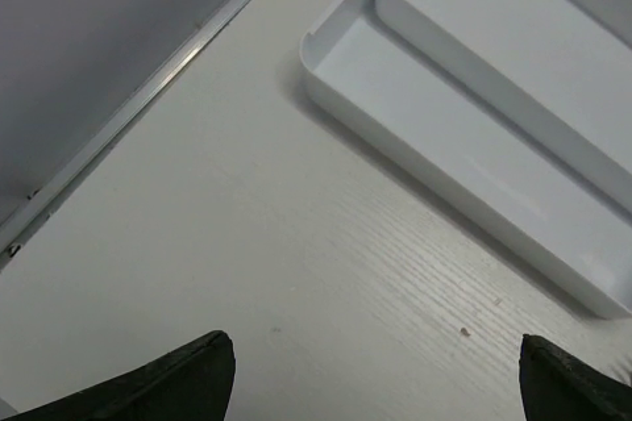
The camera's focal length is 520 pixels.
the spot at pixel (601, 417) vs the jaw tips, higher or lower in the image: Lower.
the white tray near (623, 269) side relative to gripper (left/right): Right.
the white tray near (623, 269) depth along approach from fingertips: 14.8 centimeters.
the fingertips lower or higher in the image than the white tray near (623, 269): Lower.
